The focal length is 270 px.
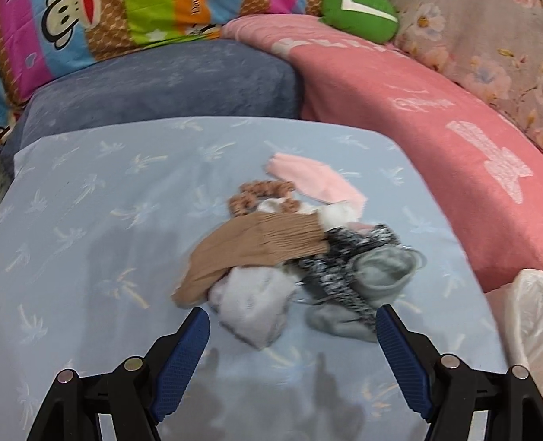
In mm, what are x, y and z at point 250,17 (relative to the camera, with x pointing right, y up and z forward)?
(-95, 750, 765)

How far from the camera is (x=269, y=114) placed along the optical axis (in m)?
0.682

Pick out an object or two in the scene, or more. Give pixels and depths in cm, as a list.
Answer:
- counter (71, 258): 21.4 cm

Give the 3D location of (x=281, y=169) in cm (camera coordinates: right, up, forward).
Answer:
(1.2, 5.9, 30.6)

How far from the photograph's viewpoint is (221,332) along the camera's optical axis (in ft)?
0.638

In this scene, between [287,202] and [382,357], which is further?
[287,202]

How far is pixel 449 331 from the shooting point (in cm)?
20.9

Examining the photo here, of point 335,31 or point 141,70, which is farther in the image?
point 335,31

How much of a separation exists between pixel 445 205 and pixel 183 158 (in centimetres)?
43.5

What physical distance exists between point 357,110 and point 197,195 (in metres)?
0.406

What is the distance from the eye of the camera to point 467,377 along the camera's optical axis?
56mm

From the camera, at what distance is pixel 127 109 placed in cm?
43.9

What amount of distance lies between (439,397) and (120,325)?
22.3 centimetres

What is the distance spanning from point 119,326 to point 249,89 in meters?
0.582

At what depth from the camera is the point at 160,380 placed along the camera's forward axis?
0.068m

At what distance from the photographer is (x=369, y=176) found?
13.54 inches

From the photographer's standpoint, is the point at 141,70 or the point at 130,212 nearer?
the point at 130,212

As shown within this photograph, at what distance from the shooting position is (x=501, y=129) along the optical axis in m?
0.544
